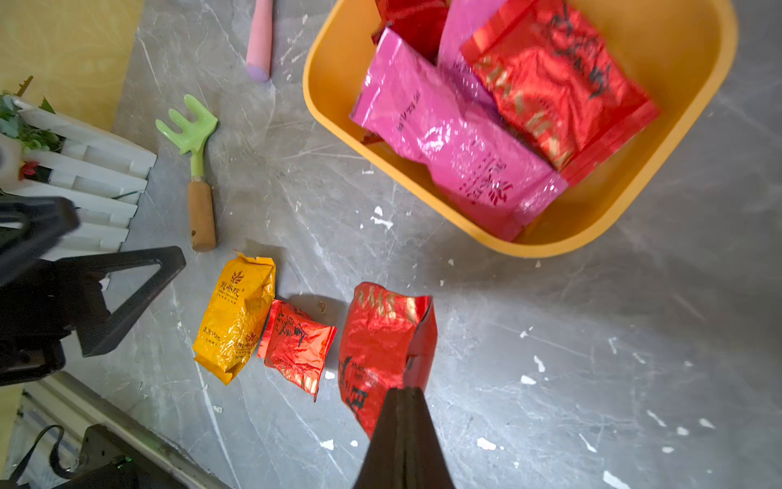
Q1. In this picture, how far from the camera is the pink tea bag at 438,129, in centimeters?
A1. Estimated at 16.4 centimeters.

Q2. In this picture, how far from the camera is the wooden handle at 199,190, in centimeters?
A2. Estimated at 32.7 centimeters.

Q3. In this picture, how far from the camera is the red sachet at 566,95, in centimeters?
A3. Estimated at 14.6 centimeters.

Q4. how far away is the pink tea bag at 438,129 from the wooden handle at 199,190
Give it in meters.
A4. Somewhere around 0.309 meters.

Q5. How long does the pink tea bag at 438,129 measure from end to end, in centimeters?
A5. Roughly 14.0 centimeters at its longest.

